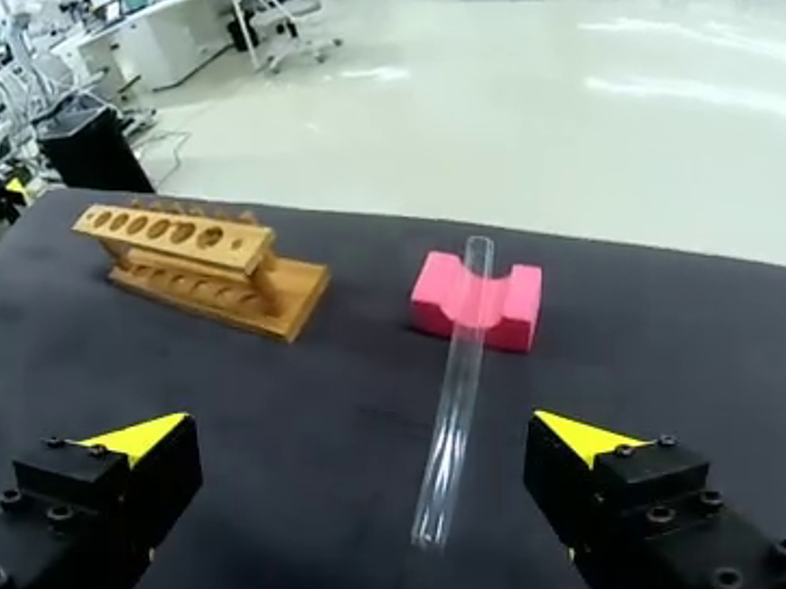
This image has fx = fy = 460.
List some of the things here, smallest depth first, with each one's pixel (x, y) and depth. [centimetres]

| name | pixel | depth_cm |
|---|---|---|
| clear glass test tube | [436, 505] | 22.9 |
| pink block | [512, 304] | 27.1 |
| wooden test tube rack | [228, 269] | 28.6 |

